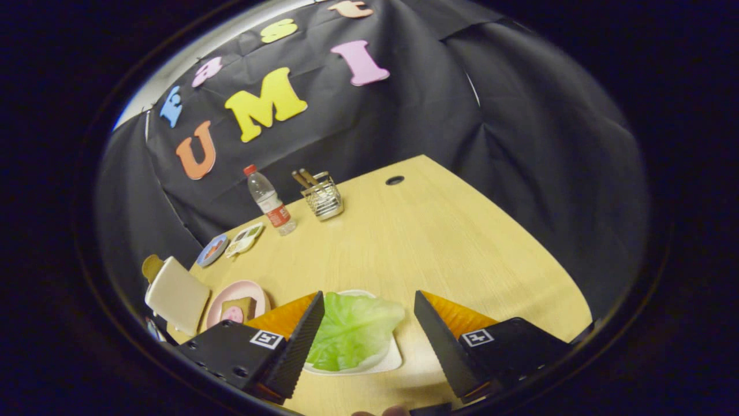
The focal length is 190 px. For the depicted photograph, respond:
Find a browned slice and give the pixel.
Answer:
(152, 267)

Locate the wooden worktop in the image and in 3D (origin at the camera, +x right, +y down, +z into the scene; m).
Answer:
(439, 231), at (0.107, 0.039, 0.297)

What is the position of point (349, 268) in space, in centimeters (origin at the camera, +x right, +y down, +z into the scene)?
(-4.2, 10.9, 29.5)

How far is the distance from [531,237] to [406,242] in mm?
209

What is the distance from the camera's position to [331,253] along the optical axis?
0.348m

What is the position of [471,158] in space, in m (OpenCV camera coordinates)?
(0.437, -0.271, 0.726)

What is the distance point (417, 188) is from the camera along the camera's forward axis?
44.2 centimetres

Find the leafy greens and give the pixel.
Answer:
[349,332]

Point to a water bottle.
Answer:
(270,201)

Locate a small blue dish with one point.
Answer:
(212, 249)

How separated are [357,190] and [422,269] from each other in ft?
1.207

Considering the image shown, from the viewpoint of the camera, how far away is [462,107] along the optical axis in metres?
0.600

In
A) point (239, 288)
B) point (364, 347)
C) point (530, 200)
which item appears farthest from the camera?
point (530, 200)

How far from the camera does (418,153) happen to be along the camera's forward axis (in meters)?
0.786

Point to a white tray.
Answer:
(392,359)

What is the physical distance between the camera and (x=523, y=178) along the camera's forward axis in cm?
52.7

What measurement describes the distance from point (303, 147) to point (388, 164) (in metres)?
0.386

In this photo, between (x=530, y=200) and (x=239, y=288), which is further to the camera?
(x=530, y=200)

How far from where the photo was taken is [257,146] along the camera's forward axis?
67.6 centimetres

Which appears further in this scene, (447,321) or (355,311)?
(355,311)

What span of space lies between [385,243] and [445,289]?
0.148 m

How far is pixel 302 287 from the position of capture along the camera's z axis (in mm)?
286

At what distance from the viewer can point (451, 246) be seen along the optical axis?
0.848ft
